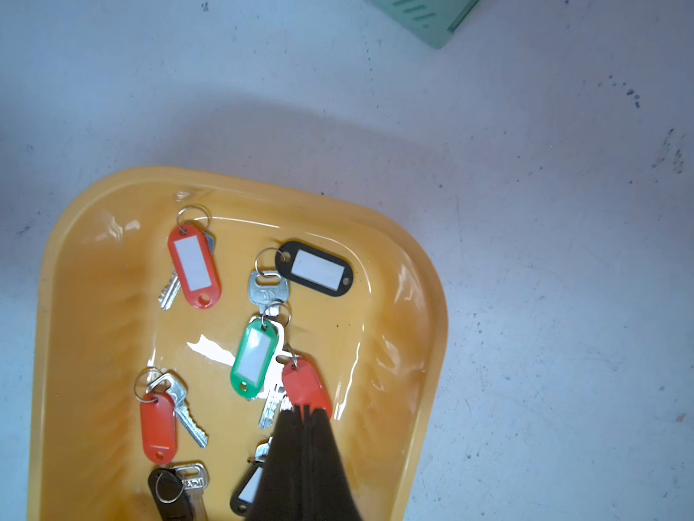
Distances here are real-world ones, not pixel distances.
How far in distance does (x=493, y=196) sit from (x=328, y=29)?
130 millimetres

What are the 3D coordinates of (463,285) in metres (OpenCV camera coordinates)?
(0.071, 0.014, 0.194)

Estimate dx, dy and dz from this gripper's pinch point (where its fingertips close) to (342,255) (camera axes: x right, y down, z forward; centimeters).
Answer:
(0.8, -5.4, 8.3)

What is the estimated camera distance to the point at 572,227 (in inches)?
7.80

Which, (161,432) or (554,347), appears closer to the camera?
(161,432)

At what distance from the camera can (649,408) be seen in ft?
0.748

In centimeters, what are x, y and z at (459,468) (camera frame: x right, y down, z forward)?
(7.7, 13.5, 21.6)

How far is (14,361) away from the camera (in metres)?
0.161

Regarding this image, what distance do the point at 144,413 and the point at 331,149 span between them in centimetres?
19.4

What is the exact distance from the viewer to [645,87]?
191mm

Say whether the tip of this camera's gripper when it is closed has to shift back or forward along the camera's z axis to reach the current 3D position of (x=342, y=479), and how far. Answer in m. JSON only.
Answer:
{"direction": "back", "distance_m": 0.030}

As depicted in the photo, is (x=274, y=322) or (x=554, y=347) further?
(x=554, y=347)

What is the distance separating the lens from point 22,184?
146mm

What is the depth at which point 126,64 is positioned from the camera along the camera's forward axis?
14.6 centimetres

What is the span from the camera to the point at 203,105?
155 millimetres

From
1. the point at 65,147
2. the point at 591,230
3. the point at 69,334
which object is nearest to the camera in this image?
the point at 69,334

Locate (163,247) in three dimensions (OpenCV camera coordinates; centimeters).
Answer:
(-11.0, -0.7, 16.2)

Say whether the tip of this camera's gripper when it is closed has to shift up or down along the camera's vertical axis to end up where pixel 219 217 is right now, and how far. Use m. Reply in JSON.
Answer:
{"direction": "up", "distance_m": 0.074}

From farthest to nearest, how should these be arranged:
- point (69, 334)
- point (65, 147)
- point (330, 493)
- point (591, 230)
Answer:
point (591, 230) > point (65, 147) > point (69, 334) > point (330, 493)

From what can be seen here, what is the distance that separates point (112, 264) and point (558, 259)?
10.38 inches

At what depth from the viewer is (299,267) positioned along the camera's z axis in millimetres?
173

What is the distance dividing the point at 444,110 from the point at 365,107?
0.148 ft

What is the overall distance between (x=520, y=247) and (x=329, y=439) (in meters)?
0.170

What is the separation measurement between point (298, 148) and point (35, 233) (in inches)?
6.46

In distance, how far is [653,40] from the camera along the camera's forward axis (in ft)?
0.614

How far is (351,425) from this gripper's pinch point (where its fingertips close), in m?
0.113

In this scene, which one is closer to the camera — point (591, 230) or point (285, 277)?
point (285, 277)
